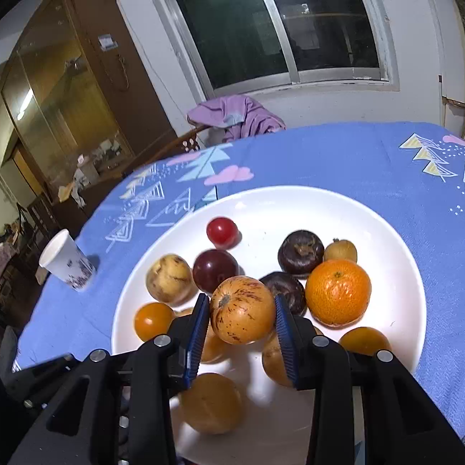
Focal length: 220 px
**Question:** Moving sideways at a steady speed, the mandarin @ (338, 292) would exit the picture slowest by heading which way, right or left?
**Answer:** left

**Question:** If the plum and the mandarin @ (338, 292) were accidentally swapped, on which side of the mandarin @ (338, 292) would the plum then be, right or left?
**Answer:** right

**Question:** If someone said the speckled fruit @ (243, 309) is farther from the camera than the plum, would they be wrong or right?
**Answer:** wrong

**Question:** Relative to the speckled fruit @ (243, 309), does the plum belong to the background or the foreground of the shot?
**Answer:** the background

